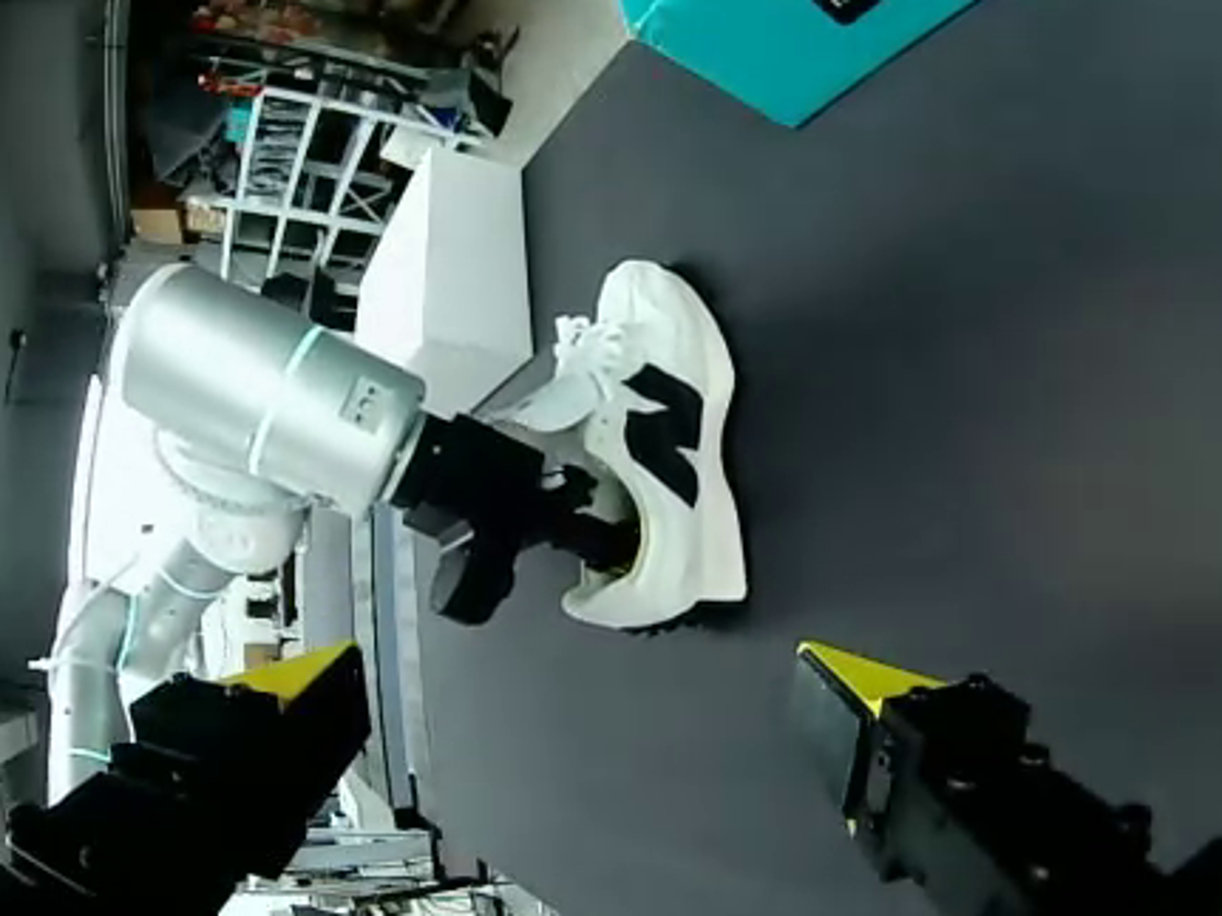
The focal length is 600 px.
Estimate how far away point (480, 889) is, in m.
1.63
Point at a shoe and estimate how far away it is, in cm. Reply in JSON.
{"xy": [642, 378], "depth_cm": 41.4}
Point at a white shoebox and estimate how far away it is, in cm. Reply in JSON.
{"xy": [446, 313], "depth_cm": 65.1}
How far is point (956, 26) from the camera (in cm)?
26.4
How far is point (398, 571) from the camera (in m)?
1.11
